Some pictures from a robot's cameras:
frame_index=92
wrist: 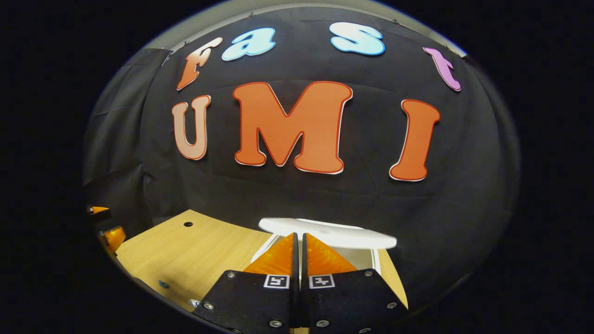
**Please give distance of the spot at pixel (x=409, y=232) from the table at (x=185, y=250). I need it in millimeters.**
944 mm

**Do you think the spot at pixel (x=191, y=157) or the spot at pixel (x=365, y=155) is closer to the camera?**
The spot at pixel (x=365, y=155)

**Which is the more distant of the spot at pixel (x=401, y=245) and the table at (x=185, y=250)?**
The spot at pixel (x=401, y=245)

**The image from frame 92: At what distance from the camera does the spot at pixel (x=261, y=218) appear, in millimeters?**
572 mm

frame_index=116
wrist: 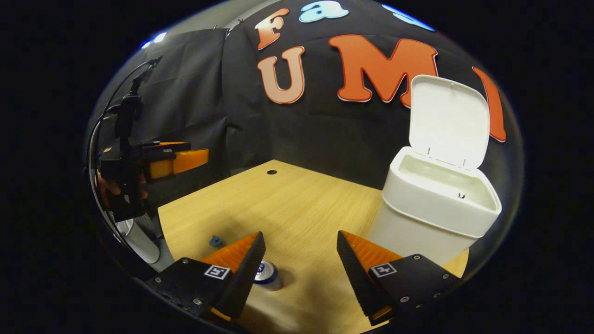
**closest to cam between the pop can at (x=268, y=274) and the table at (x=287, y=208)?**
The pop can

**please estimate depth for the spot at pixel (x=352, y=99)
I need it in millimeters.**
435 mm

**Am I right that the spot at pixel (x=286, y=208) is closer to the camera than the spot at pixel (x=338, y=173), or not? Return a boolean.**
True

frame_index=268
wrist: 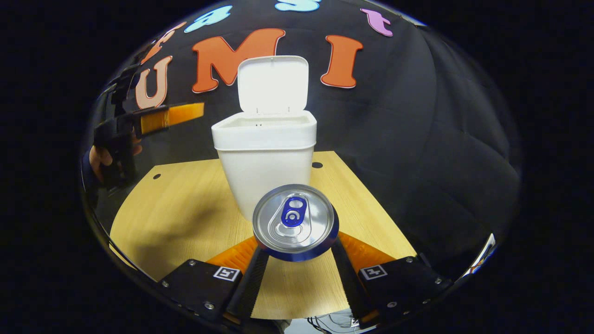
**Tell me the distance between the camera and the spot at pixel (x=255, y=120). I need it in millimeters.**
360 mm

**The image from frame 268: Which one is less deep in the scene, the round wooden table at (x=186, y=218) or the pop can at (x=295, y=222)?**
The pop can

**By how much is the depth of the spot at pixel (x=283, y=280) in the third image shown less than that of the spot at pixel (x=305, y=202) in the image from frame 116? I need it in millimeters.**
276 mm

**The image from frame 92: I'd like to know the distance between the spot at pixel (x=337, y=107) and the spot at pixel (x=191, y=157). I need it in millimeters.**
605 mm

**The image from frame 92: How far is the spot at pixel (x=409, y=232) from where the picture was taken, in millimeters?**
461 mm

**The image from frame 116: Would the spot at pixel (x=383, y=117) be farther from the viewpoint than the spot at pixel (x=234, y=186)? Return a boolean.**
False

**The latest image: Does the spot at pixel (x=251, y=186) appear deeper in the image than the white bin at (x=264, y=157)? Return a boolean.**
True

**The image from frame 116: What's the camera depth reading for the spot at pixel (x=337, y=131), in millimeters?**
539 mm

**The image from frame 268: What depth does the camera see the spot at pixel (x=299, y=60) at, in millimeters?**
276 mm

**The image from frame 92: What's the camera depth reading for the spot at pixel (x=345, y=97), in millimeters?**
354 mm

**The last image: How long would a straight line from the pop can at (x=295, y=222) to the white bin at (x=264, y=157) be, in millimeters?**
162 mm

